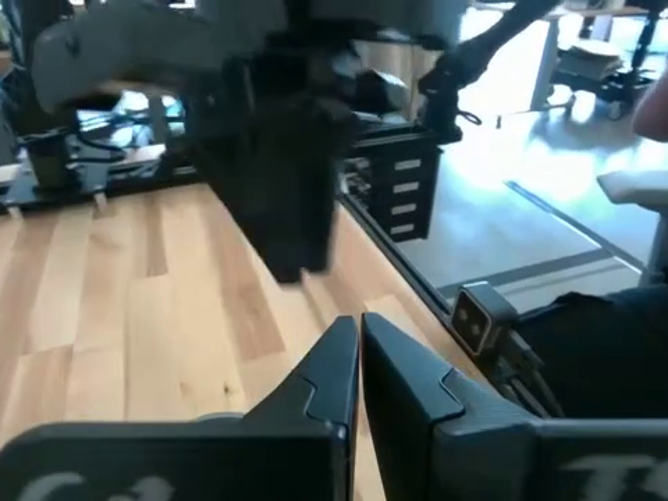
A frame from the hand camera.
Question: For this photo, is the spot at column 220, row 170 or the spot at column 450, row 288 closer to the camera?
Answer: The spot at column 220, row 170, I think.

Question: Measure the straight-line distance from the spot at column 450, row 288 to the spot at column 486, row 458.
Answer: That's roughly 1.82 metres.

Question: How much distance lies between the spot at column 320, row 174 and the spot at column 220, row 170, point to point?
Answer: Just about 0.04 metres.

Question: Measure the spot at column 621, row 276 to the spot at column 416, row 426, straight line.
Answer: Looks like 2.15 metres.

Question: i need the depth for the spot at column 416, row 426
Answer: I'd say 0.06 metres.

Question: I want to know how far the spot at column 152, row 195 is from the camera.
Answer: 0.62 metres or so.

